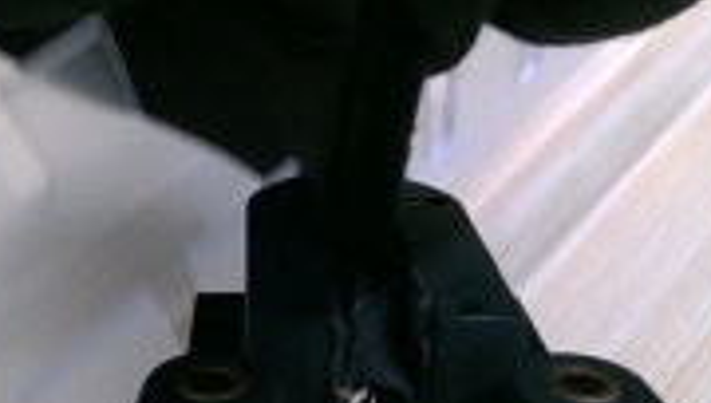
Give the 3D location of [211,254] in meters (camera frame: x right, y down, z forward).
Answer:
(-0.044, 0.016, 0.256)

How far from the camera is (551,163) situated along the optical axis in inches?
10.79

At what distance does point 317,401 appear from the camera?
8.0cm

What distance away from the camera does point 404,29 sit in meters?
0.073

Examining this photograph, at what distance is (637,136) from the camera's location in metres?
0.280

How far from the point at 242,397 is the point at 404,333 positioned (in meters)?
0.024

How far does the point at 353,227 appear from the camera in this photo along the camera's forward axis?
9.1 cm

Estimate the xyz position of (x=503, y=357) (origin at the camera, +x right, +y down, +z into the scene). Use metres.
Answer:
(0.013, 0.014, 0.079)

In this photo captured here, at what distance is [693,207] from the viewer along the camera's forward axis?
10.36 inches

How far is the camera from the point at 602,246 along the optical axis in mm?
255

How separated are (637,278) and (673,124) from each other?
61 mm

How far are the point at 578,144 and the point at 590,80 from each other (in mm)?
29

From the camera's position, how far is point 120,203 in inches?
10.52

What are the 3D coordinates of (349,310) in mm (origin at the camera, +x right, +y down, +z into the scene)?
(-1, 12, 92)

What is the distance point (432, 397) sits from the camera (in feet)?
0.262

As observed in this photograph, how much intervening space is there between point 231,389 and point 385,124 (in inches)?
1.12
